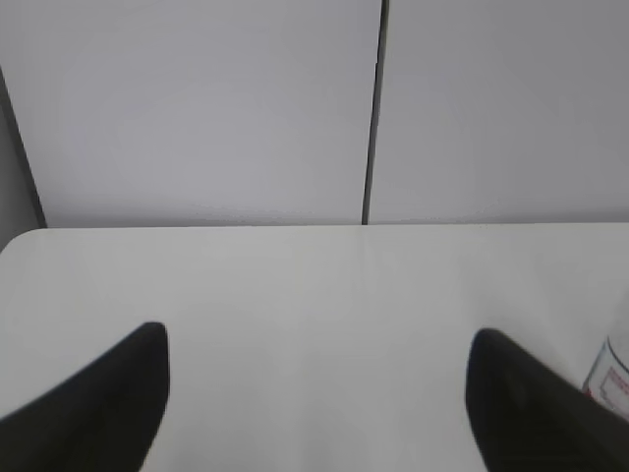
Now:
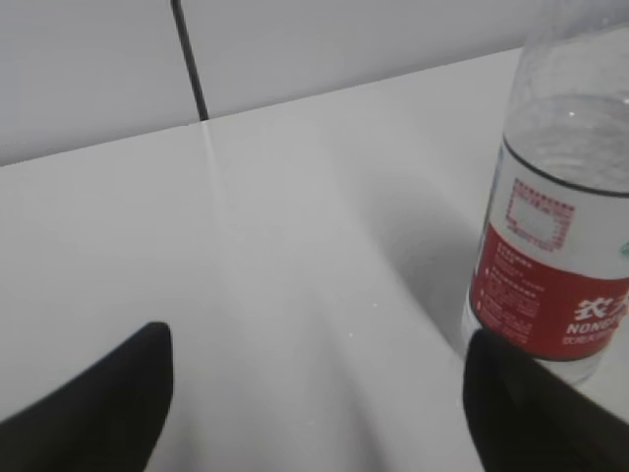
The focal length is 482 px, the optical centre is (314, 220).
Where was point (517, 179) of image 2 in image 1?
[612, 367]
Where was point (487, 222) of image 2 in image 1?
[587, 385]
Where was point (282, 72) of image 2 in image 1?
[432, 202]
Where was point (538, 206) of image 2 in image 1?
[622, 388]
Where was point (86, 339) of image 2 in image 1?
[281, 379]
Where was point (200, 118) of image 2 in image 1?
[362, 223]
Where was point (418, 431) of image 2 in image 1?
out of view
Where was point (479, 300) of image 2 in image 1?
hidden
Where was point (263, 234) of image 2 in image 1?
[405, 334]
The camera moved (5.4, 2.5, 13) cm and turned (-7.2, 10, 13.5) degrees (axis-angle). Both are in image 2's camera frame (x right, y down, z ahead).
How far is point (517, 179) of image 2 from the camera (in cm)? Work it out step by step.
Same point in image 1: (612, 367)
Lens distortion: small
Without the rotation = (612, 367) rotated by (7.2, -10, -13.5) degrees = (518, 238)
Shift in y = 238 - 179 = 59 px
Pixels from centre = 238 - 220 = 18 px
Depth = (focal length * move down - pixels from centre * move ahead) / shift = (482 * 2.5 - 18 * 13) / 59 = (1205 - 234) / 59 = 971 / 59 = 16.5 cm
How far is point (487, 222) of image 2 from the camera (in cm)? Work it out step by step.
Same point in image 1: (587, 385)
Lens distortion: small
Without the rotation = (587, 385) rotated by (7.2, -10, -13.5) degrees = (501, 259)
Shift in y = 259 - 222 = 37 px
Pixels from centre = 259 - 220 = 39 px
Depth = (focal length * move down - pixels from centre * move ahead) / shift = (482 * 2.5 - 39 * 13) / 37 = (1205 - 507) / 37 = 698 / 37 = 18.9 cm
